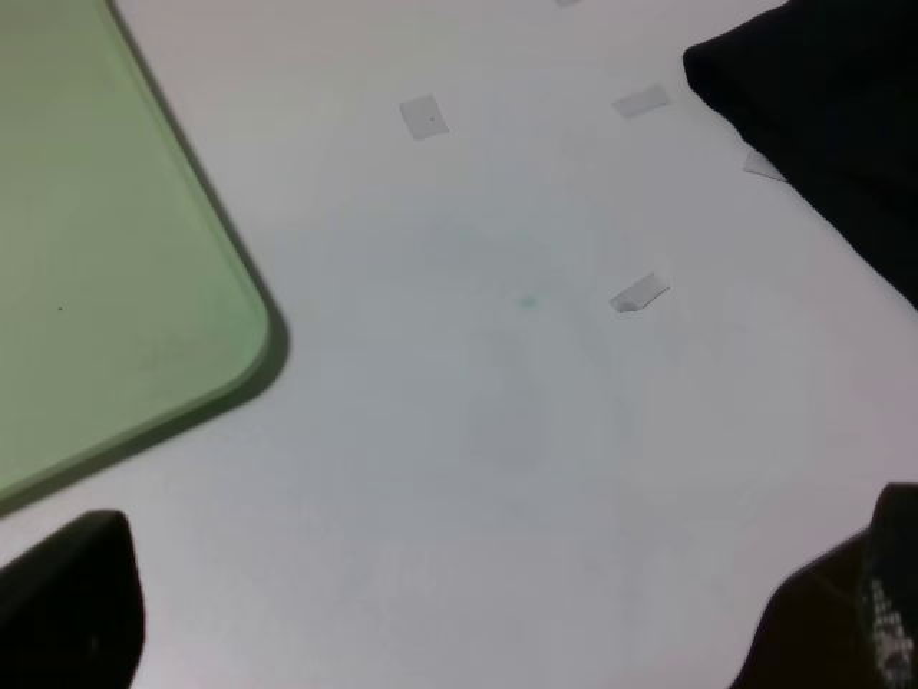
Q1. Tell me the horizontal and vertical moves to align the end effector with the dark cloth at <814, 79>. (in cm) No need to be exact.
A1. To aim the arm at the dark cloth at <814, 79>, jog it 18 centimetres to the right and 3 centimetres up.

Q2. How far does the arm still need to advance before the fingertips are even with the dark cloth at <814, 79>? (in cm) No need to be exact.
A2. Moving straight along its axis, the tool tip reaches the level of the dark cloth at <814, 79> after 38 centimetres.

